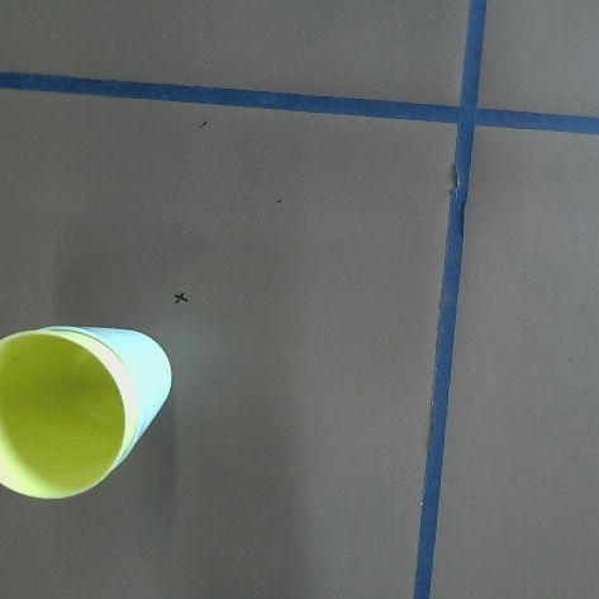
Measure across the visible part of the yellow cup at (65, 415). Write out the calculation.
True size ≈ 7.9 cm
Opposite edges: (62, 497), (69, 326)
Size in pixels = √((69 - 62)² + (497 - 326)²) = 171 px
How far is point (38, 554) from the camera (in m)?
0.368
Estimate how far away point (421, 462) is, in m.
0.365
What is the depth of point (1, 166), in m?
0.356
